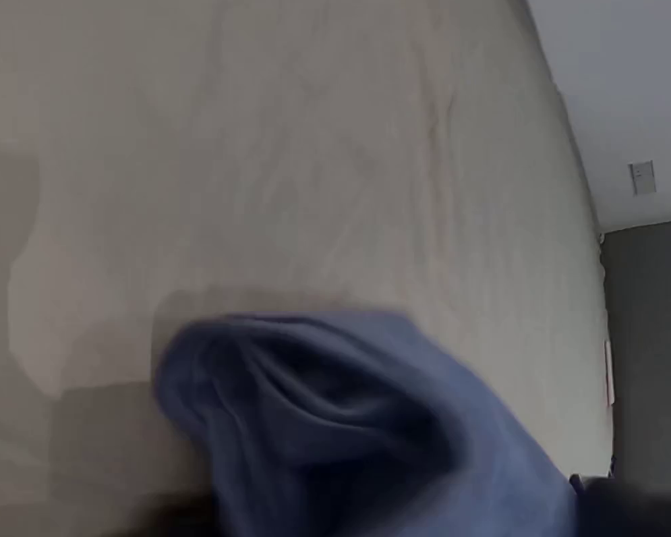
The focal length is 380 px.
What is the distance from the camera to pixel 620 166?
1211 millimetres

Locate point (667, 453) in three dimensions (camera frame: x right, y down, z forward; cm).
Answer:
(97.7, 55.0, 74.7)

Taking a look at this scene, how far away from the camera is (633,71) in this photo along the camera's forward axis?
92.1cm

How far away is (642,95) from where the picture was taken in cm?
96.4

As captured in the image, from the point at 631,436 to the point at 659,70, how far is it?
4.135 feet

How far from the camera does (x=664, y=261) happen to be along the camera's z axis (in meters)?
1.129

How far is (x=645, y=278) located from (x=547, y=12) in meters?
1.064

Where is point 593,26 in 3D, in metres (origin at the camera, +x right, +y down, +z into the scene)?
(0.760, -0.825, 0.886)

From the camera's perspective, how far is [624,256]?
1270 mm

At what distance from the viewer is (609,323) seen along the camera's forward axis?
115.2 centimetres

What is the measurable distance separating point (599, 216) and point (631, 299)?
0.470 meters

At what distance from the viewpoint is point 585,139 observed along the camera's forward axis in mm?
1205

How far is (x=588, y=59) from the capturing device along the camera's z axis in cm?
97.8

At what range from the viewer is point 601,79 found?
1005 millimetres

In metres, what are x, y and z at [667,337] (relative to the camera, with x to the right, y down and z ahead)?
(1.139, 0.218, 0.959)
